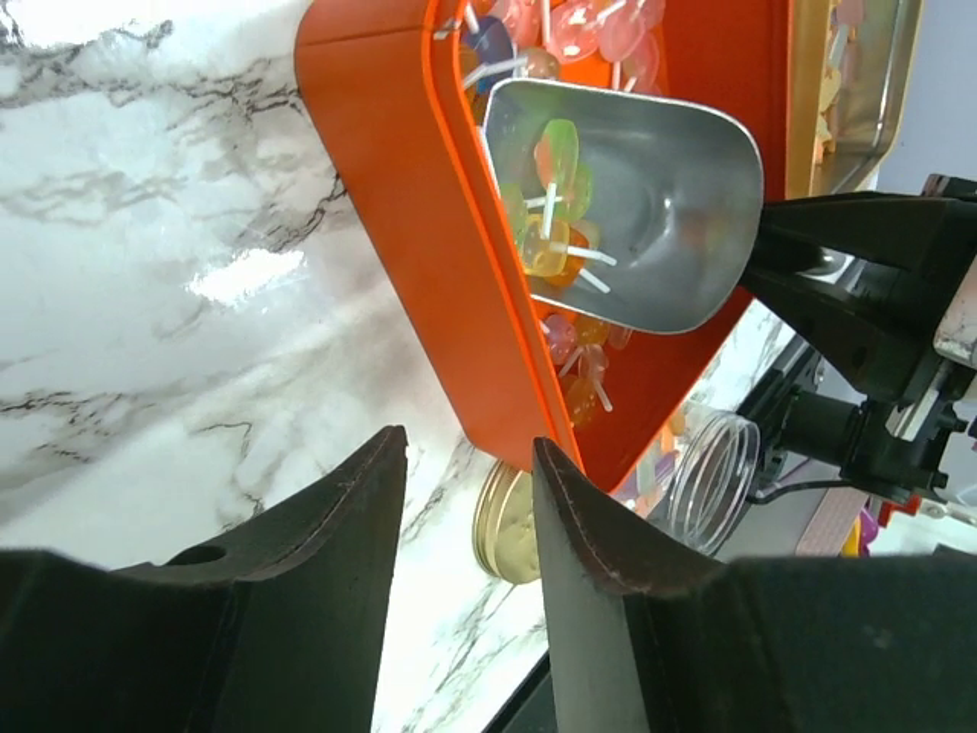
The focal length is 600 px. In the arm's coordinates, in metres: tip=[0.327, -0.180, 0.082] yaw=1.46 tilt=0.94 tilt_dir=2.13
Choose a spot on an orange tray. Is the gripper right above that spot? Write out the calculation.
Orange tray: at (377, 72)
Spot straight below the gripper: (321, 385)
Offset right in the picture ≈ -0.001 m
Offset up in the picture ≈ 0.086 m
Picture right, in the arm's axes = (cos(yaw), sin(yaw)) = (cos(1.46), sin(1.46)) = (0.111, 0.994)
Picture up, in the arm's axes = (-sin(yaw), cos(yaw)) = (-0.994, 0.111)
Move = offset right × picture right + offset up × picture up = -0.001 × (0.111, 0.994) + 0.086 × (-0.994, 0.111) = (-0.086, 0.009) m
Goal = tip + move = (0.327, -0.180) + (-0.086, 0.009) = (0.241, -0.171) m
Length of the move = √((-0.086)² + 0.009²) = 0.086 m
Lined up (within 0.02 m)? 0.086 ≥ 0.02, so no
